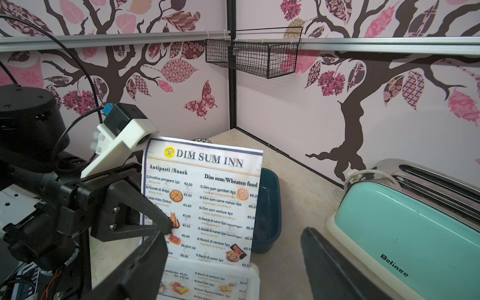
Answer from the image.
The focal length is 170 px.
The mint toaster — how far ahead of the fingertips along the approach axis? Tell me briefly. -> 150 mm forward.
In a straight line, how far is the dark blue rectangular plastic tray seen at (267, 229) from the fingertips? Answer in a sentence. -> The gap is 413 mm.
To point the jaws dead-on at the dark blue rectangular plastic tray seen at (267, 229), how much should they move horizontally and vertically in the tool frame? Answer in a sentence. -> It's 90 mm right and 313 mm down.
